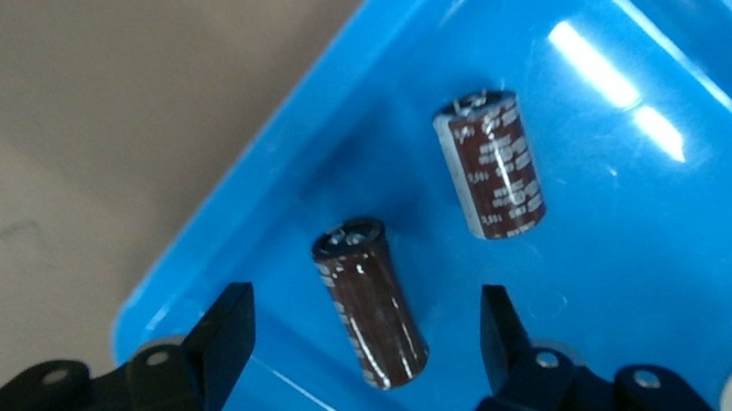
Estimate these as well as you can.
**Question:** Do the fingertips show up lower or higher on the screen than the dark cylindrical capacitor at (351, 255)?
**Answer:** lower

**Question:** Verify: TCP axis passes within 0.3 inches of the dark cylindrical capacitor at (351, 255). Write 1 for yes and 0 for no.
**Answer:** 0

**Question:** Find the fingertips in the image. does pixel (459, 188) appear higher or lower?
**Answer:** higher

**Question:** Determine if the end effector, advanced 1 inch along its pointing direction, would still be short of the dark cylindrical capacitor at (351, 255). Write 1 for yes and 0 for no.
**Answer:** 0

